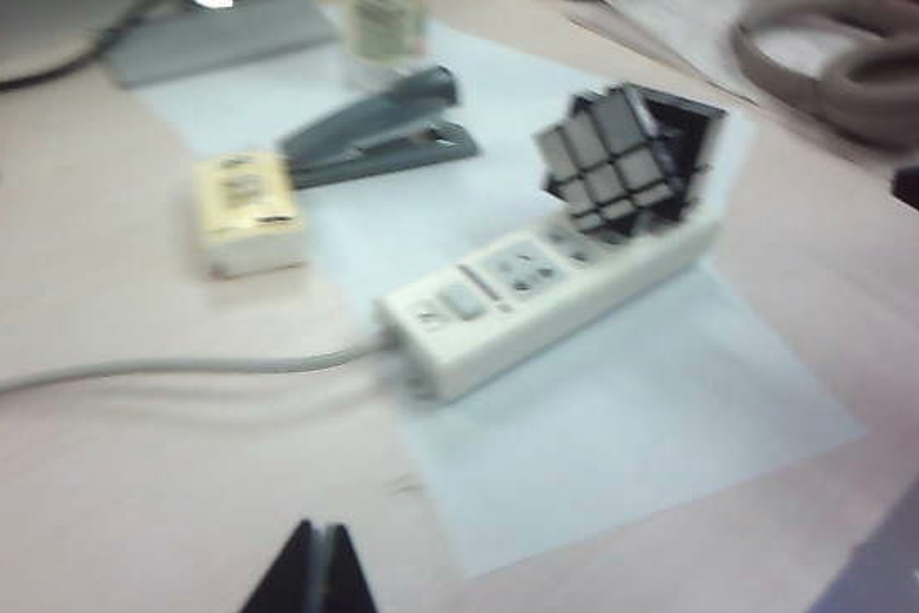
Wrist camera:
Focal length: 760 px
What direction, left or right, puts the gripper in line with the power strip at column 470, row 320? Right.
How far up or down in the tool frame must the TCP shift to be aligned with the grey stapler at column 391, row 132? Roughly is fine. 10 cm down.
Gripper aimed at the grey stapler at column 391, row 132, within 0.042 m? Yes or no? No.
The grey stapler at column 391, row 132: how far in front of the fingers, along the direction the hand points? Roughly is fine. Approx. 39 cm.
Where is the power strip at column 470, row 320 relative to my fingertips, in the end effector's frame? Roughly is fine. 4 cm right / 13 cm down / 23 cm forward.
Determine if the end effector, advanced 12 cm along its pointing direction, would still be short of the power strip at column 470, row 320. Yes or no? Yes.
